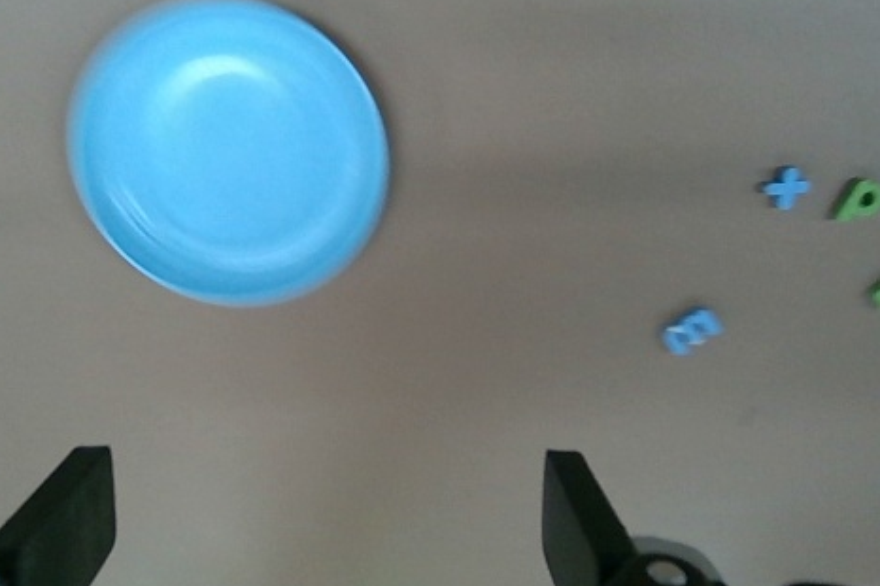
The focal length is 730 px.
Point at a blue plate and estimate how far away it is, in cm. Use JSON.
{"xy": [227, 150], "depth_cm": 48.7}
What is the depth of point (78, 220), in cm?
50.6
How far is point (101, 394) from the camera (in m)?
0.553
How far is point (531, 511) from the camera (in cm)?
59.5
